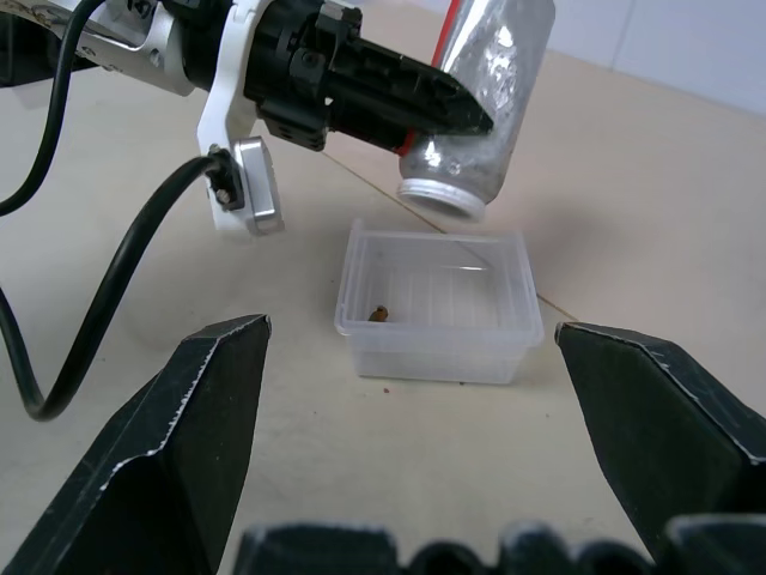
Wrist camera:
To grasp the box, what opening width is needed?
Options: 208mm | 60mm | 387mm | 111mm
111mm
